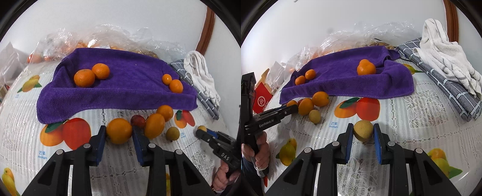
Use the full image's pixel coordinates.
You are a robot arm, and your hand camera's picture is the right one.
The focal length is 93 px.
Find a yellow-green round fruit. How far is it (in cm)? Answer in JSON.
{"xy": [363, 132], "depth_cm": 10.2}
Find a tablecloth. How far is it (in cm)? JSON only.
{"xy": [406, 120], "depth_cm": 12.8}
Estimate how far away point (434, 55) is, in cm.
15.5
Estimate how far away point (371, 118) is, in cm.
14.4
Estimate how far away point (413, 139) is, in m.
0.107
